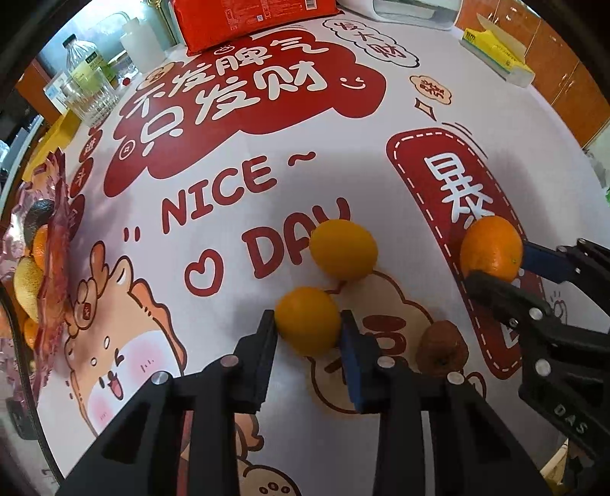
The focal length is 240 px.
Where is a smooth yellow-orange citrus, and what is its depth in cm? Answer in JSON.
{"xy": [492, 245], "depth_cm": 9.4}
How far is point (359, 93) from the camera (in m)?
0.177
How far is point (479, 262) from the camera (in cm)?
10.0
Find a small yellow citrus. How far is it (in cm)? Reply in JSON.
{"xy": [308, 319], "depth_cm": 9.9}
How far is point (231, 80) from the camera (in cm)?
19.9
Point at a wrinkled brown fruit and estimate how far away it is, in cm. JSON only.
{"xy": [441, 353], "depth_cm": 9.5}
